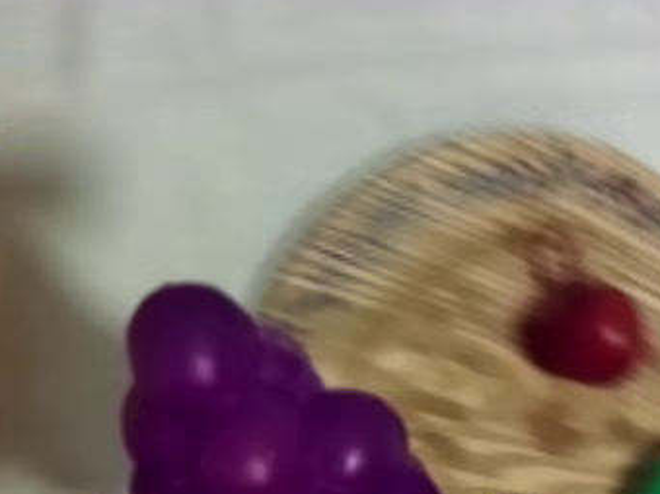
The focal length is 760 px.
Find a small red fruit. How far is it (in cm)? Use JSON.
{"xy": [583, 329], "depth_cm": 33.1}
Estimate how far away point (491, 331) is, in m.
0.371
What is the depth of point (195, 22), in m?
0.343
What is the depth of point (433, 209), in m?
0.356
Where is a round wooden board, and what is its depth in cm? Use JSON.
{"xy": [405, 288], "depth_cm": 36.0}
